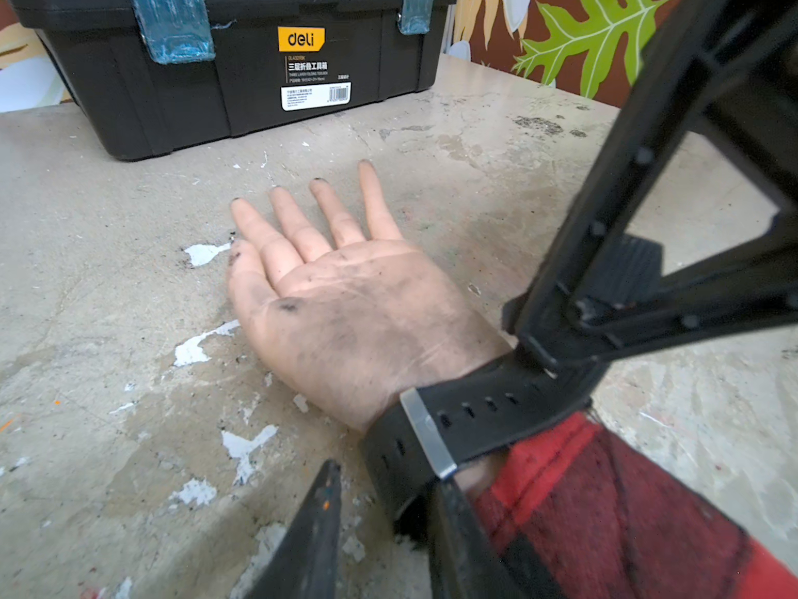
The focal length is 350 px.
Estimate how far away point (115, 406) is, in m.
0.149
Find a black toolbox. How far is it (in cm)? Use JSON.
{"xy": [277, 75], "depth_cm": 33.0}
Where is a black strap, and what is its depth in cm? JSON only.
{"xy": [491, 409], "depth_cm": 9.3}
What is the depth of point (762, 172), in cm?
7.3
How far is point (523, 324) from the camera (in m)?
0.088
